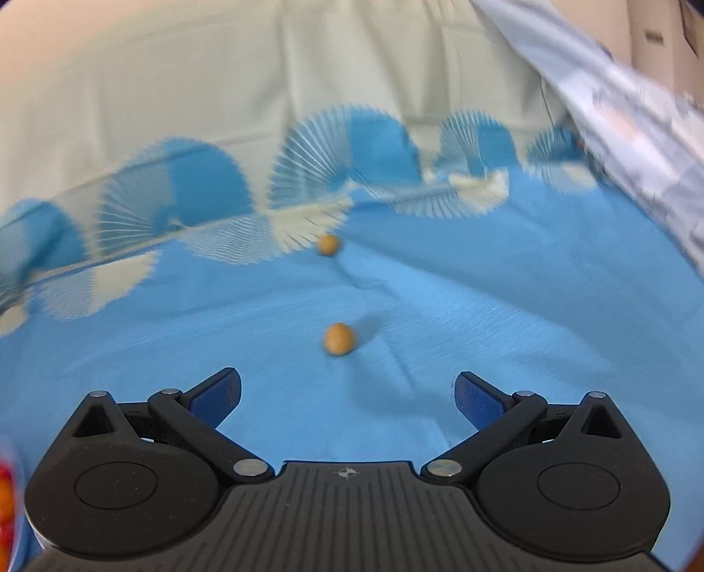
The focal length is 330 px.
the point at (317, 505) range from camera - 48 millimetres
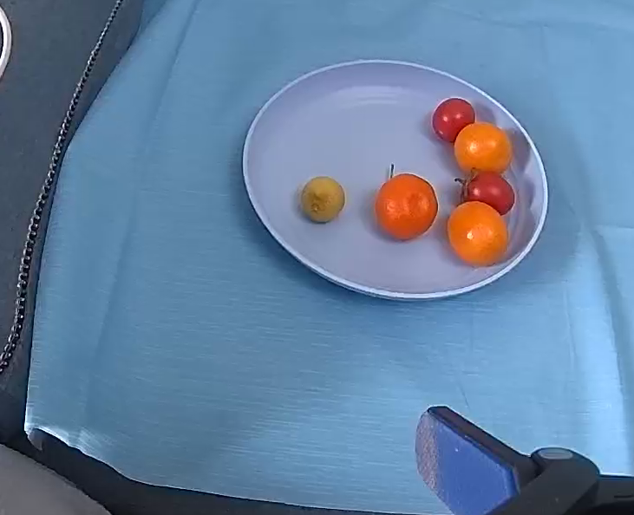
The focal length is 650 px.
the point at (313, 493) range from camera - 308 millimetres
